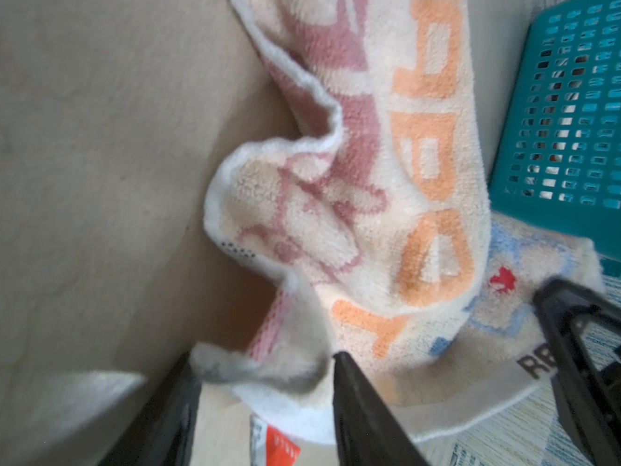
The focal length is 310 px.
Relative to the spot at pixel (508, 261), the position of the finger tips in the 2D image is lower.
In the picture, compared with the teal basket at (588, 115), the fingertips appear lower.
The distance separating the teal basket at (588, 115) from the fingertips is 0.365 metres.
